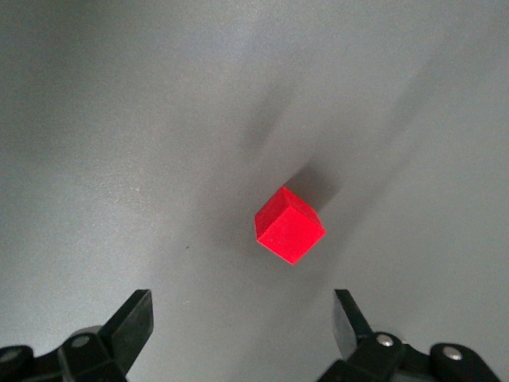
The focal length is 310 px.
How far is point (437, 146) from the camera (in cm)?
24.1
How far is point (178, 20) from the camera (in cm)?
19.5
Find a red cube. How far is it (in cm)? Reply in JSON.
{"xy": [289, 226], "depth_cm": 21.4}
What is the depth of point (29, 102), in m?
0.208
